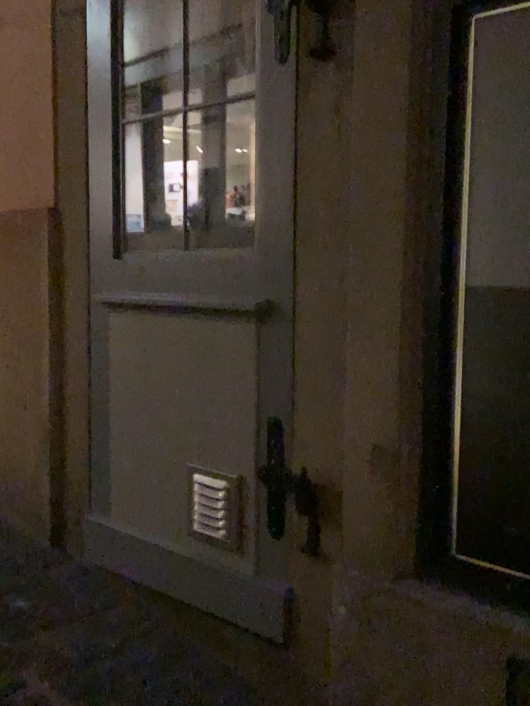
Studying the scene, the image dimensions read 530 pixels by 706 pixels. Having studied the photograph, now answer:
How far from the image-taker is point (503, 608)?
1.57m

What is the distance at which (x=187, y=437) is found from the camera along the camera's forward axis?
7.37 feet

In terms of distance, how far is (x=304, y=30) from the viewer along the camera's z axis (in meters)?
1.87

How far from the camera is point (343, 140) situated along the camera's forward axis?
1.80m

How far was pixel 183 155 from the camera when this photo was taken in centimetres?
228

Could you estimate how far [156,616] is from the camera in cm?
235

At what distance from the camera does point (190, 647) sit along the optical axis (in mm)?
2214

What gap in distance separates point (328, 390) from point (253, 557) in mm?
505

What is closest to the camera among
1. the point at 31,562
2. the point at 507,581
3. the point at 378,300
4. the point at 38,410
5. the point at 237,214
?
the point at 507,581

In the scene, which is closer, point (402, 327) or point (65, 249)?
point (402, 327)

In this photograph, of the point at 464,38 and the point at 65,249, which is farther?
the point at 65,249

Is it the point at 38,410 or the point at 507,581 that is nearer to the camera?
the point at 507,581

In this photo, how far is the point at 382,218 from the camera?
67.7 inches

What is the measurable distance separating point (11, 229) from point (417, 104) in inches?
66.5

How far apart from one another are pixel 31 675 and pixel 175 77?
5.27 feet

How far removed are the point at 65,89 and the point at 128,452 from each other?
1146 mm

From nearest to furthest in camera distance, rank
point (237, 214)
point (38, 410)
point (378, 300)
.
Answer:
1. point (378, 300)
2. point (237, 214)
3. point (38, 410)

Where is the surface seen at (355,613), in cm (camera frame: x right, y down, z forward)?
(19, 56, 181)

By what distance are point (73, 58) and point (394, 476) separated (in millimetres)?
1651

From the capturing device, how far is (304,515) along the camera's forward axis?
1974mm

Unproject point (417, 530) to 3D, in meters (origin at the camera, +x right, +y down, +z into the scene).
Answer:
(0.32, 0.38, 1.76)

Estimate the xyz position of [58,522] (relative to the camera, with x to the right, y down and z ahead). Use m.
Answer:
(-0.67, 0.55, 2.72)

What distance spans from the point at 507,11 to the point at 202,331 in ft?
3.45
